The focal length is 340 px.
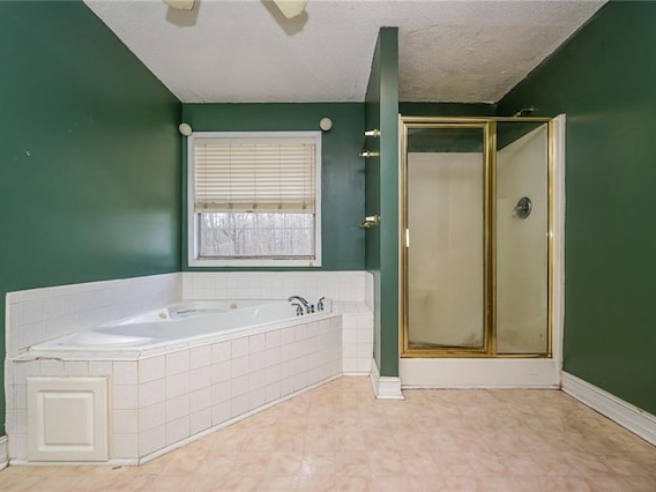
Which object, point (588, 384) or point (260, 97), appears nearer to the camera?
point (588, 384)

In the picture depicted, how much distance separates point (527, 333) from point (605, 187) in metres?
1.10

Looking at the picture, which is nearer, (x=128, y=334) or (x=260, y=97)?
(x=128, y=334)

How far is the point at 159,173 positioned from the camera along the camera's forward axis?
285 centimetres

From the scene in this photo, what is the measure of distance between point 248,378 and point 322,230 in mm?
1679

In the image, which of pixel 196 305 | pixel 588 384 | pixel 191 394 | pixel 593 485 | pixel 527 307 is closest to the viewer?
pixel 593 485

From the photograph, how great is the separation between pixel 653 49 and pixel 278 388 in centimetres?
267

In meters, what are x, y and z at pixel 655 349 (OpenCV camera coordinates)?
(1.56, 0.49, 1.62)

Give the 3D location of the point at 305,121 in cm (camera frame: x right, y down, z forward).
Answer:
(-22, -121, 329)

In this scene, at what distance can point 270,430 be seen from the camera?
5.88 ft

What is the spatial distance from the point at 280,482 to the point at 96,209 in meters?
1.82

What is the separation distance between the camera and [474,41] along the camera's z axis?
2.33 metres

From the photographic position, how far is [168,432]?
1.62m

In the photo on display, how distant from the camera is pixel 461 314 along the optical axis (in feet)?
8.75

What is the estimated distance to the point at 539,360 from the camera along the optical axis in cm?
233

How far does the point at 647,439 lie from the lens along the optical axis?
165 centimetres

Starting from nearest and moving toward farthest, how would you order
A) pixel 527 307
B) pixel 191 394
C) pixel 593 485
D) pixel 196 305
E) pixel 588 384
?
pixel 593 485
pixel 191 394
pixel 588 384
pixel 527 307
pixel 196 305

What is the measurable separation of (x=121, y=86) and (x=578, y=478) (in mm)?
3313

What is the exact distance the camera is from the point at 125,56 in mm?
2341

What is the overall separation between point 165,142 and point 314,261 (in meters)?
1.70

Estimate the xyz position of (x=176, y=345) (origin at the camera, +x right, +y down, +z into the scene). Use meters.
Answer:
(-0.75, 0.49, 1.68)

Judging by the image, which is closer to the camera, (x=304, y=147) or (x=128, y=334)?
(x=128, y=334)

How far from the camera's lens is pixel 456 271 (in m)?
2.67
